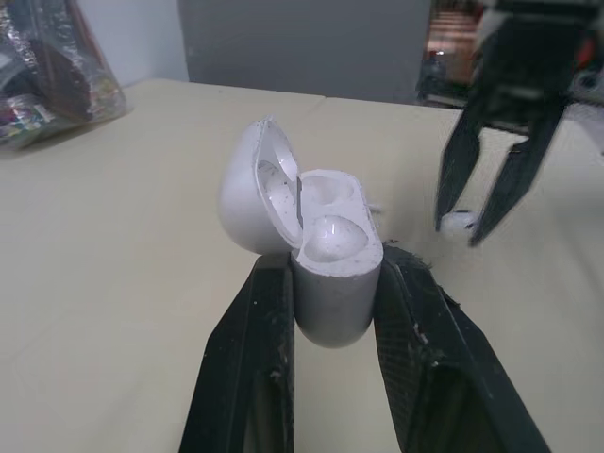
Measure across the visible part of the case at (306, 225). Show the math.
Actual size: about 4.9 cm
Edges: (240, 139), (371, 309)
Size in the image = sqrt((371 - 240)^2 + (309 - 139)^2) = 215 px
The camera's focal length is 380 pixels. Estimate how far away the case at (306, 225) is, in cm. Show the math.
Distance from the camera = focal length * actual size / size in the image = 380 * 4.9 / 215 = 8.7 cm
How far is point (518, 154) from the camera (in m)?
0.162
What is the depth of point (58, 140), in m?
0.472
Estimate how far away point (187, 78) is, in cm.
86.4
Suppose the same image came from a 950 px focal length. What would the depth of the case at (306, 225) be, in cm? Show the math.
Distance from the camera = focal length * actual size / size in the image = 950 * 4.9 / 215 = 21.7 cm
